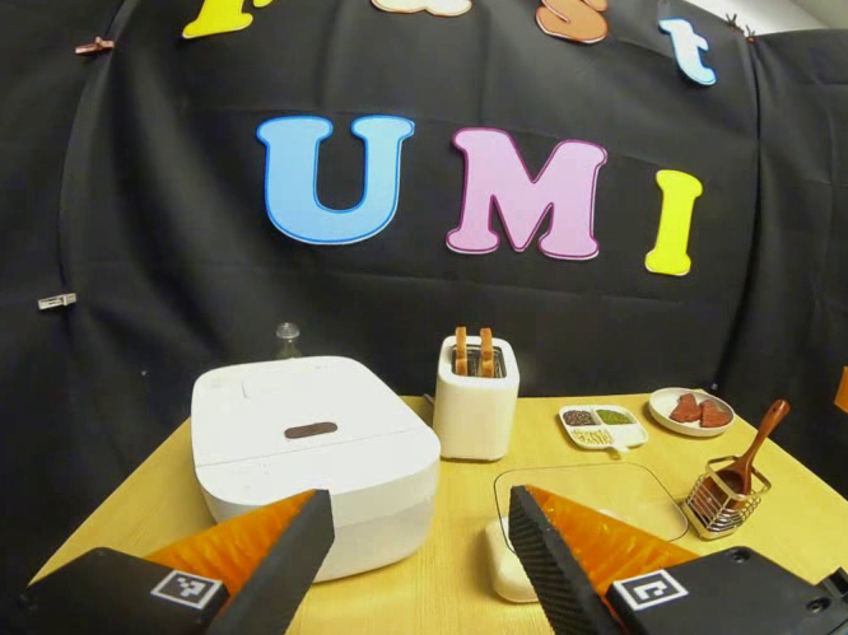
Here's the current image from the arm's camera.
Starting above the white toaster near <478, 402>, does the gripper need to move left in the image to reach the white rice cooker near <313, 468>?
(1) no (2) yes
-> (2) yes
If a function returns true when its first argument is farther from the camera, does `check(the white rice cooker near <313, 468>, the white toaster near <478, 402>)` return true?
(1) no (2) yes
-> (1) no
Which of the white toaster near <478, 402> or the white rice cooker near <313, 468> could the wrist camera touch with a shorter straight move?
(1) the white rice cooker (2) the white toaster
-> (1) the white rice cooker
